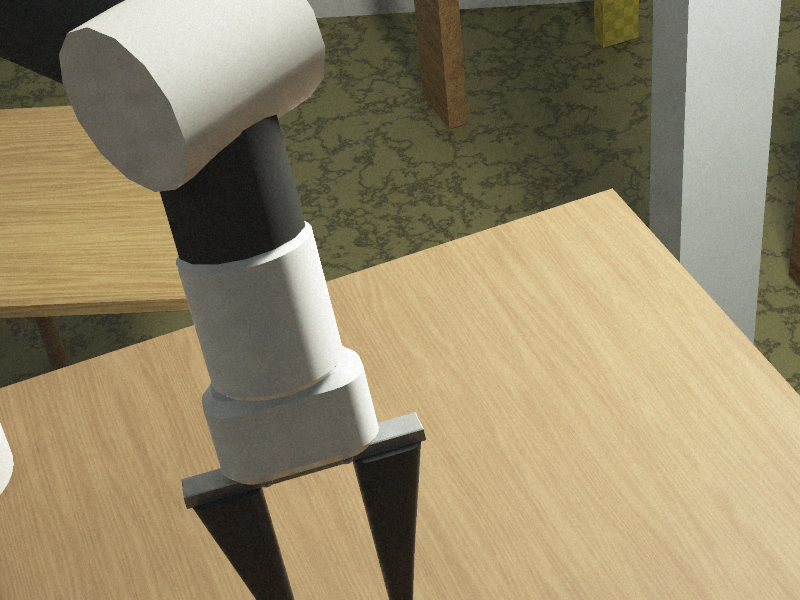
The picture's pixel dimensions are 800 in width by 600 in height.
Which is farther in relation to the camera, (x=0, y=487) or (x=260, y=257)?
(x=0, y=487)

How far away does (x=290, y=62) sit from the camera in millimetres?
545

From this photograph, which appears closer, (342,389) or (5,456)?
(342,389)

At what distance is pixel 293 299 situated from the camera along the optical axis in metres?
0.57

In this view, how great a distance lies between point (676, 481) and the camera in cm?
88.0

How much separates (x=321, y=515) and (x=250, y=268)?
14.09 inches

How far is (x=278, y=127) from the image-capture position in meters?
0.56

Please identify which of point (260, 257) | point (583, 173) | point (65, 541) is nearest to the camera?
point (260, 257)

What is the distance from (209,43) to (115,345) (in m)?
1.88

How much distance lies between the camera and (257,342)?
1.865 feet

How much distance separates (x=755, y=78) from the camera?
1.75 metres

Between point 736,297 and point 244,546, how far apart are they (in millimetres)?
1449

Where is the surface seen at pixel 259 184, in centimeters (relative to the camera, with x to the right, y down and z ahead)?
(-5.2, -4.3, 55.2)

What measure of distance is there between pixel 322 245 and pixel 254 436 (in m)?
1.92

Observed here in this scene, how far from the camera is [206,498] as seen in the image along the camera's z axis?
60.8cm

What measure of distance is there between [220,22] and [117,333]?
189.5 centimetres

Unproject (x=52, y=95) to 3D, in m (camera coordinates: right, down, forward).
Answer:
(-0.690, -0.406, 2.946)

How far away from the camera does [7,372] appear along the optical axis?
2.33 m

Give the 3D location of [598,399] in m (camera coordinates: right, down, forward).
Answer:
(0.125, 0.063, 0.938)

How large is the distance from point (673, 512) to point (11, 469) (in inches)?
16.12

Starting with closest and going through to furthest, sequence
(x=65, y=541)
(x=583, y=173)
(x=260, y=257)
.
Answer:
(x=260, y=257) → (x=65, y=541) → (x=583, y=173)

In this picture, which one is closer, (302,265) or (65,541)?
(302,265)

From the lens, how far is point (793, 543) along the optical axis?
83.7cm
